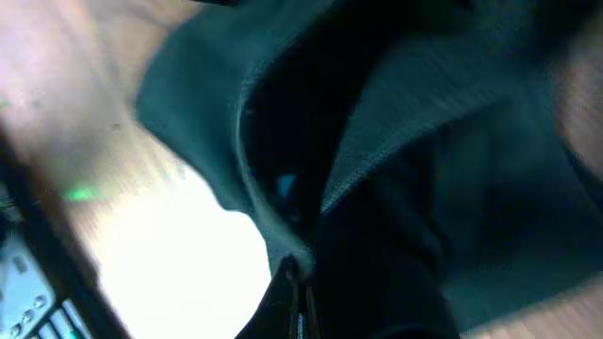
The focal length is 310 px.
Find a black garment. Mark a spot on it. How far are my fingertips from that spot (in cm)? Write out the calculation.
Where the fingertips would meet: pixel (298, 280), depth: about 9.5 cm
Black garment: pixel (323, 100), depth: about 18.2 cm
Ahead = object depth - fingertip depth = 18.2 - 9.5 = 8.7 cm
Right of the fingertips: about 1.5 cm
Down from the fingertips: about -7.5 cm
Straight-line distance = sqrt(ahead^2 + right^2 + down^2) = sqrt(8.7^2 + 1.5^2 + (-7.5)^2) = 11.6 cm
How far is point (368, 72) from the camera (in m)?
0.175
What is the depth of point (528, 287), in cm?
15.3
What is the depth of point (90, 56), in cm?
24.8
